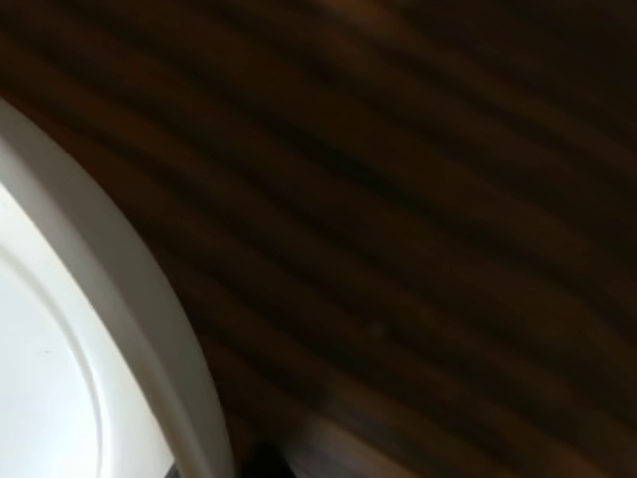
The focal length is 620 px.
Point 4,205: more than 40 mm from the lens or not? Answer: Yes.
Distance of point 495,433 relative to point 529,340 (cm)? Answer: 1.9 cm.
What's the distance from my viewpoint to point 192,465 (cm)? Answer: 7.5 cm.
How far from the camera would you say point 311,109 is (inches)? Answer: 4.4 in.
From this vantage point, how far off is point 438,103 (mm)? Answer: 113 mm.
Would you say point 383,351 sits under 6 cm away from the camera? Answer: No.
